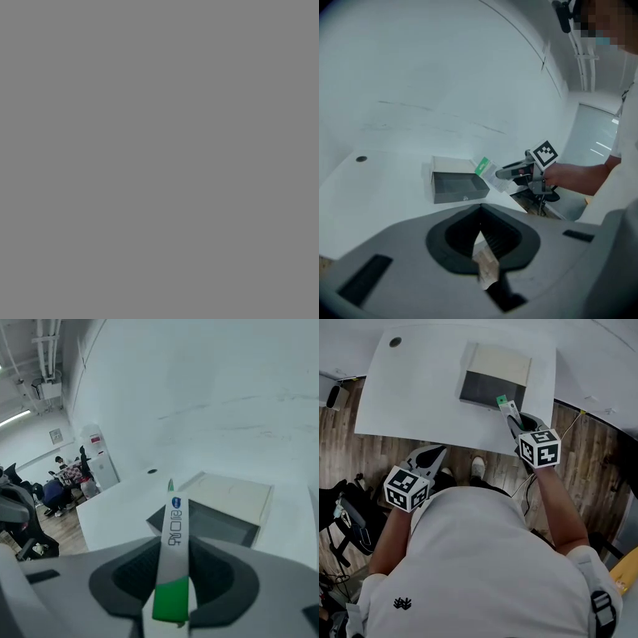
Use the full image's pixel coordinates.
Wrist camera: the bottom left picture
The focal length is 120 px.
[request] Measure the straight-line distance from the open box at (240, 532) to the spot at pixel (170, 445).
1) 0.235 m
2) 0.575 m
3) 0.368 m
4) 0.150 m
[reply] 2)
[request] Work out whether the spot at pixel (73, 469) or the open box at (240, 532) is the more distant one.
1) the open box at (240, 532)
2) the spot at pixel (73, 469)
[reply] 2)
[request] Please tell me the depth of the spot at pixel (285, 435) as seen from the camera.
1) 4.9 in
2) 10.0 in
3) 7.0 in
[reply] 2)
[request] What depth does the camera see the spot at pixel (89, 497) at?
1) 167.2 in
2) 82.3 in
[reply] 2)
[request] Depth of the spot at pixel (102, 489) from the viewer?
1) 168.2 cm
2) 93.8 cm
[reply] 1)
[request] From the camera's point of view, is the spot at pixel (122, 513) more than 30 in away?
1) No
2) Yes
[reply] 1)
